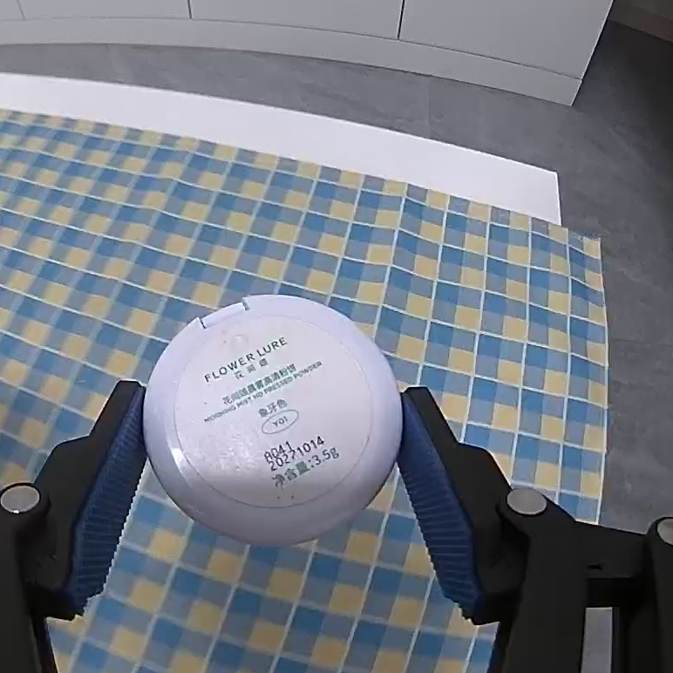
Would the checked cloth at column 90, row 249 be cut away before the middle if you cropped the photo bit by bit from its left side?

yes

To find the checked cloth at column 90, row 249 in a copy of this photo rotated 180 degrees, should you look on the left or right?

right

